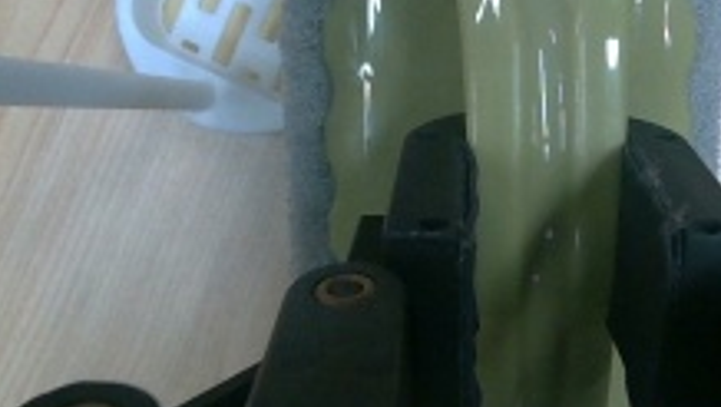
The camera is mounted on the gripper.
Find the yellow-green scrubber and give the pixel. Not visible? Then just say 'can't see it'.

x=517, y=71

Compute the depth of point x=514, y=352 in camera coordinates. (Unit: inches)

3.7 in

